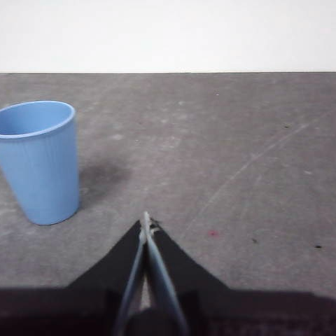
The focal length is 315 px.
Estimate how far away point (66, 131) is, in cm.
27.6
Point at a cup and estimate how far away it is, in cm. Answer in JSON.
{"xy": [37, 159], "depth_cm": 26.0}
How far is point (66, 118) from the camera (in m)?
0.296
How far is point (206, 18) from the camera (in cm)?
66.0
